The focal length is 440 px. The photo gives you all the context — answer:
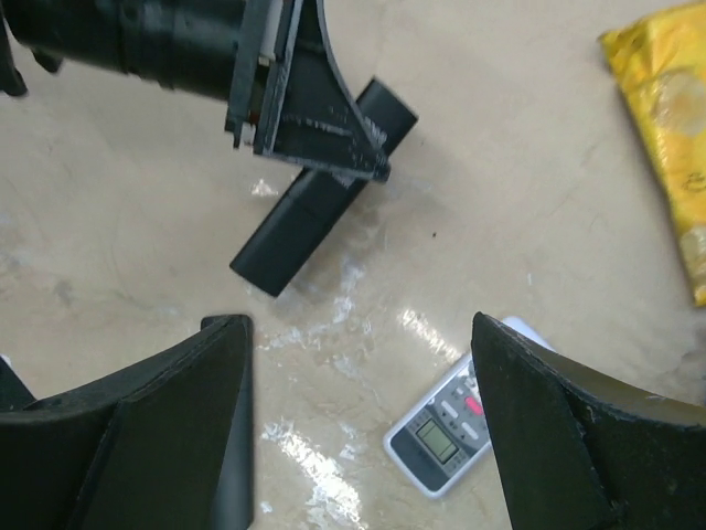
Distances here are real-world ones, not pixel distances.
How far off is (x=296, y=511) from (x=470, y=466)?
12.6 centimetres

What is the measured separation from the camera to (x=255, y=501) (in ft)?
1.008

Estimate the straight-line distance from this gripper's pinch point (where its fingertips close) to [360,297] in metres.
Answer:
0.187

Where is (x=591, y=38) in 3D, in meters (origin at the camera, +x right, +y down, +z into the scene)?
(0.200, -0.203, 0.373)

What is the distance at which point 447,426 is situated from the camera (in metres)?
0.293

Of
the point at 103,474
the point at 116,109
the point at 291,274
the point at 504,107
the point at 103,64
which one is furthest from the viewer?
the point at 116,109

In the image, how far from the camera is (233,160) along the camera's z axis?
1.223ft

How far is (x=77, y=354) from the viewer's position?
1.126ft

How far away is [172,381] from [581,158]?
35.6cm

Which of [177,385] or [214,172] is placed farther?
[214,172]

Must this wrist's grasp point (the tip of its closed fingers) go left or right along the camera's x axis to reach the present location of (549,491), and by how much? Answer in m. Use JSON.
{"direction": "right", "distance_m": 0.039}

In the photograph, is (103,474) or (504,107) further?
(504,107)

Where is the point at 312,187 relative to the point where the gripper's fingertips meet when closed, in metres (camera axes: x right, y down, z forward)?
(-0.030, -0.072, 0.127)

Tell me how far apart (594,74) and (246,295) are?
344mm

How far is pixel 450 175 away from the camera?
0.353m

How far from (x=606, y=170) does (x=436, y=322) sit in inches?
7.26

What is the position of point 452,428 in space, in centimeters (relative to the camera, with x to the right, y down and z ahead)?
(6.2, 10.6, 29.2)

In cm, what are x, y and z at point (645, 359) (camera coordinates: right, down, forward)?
(20.4, 6.3, 30.9)

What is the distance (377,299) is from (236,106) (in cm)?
17.3

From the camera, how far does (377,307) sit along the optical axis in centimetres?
33.3

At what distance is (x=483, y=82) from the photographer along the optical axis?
0.371 m

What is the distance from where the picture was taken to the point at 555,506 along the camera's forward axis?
3.34 inches

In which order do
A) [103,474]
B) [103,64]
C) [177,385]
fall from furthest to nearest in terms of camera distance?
[103,64] > [177,385] > [103,474]

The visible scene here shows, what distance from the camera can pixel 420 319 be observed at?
1.076ft

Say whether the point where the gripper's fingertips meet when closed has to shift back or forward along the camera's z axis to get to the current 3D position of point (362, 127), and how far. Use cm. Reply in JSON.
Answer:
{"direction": "forward", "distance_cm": 10.9}

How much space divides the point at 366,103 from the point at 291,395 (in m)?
0.211
